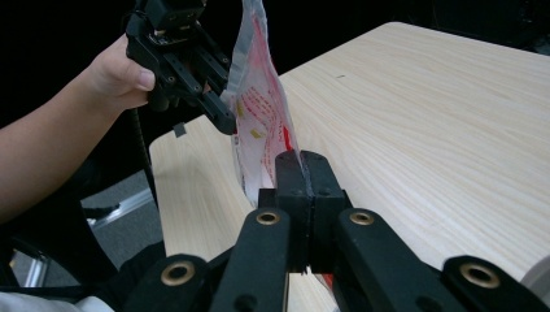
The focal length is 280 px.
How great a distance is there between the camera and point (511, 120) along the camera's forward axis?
34.4cm

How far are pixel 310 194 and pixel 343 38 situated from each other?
1401 mm

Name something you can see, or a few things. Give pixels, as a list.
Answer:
- film [260, 111]

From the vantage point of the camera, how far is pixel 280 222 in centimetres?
6.9

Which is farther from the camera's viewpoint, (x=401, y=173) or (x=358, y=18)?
(x=358, y=18)

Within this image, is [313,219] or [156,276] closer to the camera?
[156,276]

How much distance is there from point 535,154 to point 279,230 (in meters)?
0.367

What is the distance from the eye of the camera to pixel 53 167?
13.96 inches

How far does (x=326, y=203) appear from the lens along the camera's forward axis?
0.260 feet

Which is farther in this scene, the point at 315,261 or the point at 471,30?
the point at 471,30

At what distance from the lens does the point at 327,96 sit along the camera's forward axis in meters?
0.490

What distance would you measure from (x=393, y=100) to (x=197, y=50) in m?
0.302

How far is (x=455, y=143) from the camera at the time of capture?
343mm

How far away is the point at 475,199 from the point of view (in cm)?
28.6

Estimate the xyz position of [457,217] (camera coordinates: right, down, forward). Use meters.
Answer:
(0.181, 0.061, 0.278)

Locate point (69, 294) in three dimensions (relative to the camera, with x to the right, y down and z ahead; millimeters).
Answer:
(-288, 195, 393)

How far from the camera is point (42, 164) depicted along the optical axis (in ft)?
1.131

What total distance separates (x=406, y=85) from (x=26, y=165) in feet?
1.766
